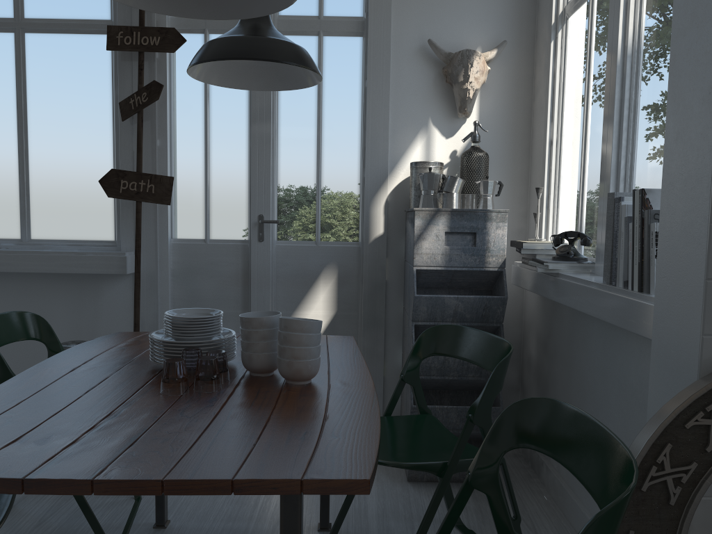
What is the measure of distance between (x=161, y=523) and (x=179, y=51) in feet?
9.16

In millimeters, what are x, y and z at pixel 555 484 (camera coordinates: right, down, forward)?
(1048, 1088, 3243)

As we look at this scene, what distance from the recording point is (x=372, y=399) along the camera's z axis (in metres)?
1.83

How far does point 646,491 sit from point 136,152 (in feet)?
10.7

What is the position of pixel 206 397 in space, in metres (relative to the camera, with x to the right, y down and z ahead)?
(-0.44, 0.35, 1.81)

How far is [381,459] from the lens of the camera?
222 cm

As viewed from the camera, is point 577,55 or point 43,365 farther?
point 577,55

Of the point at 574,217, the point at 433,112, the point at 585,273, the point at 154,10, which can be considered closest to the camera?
the point at 154,10

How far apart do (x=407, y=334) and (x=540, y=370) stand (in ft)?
2.67

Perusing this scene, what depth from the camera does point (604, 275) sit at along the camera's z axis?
2364 mm

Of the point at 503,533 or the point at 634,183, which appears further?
the point at 634,183

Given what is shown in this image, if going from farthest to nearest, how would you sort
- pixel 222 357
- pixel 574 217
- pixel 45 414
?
pixel 222 357
pixel 574 217
pixel 45 414

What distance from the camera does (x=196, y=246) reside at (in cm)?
401

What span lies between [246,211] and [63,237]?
1.21 m

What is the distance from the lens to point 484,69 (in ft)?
12.2

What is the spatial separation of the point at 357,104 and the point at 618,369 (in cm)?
230

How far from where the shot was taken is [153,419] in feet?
5.27

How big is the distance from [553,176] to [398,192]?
948 mm

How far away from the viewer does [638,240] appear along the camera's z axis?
82.1 inches

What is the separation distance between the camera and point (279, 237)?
158 inches

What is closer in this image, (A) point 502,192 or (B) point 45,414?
(B) point 45,414

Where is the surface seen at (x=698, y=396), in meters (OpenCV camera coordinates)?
(0.87, 0.30, 1.57)

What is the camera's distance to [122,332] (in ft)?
9.26
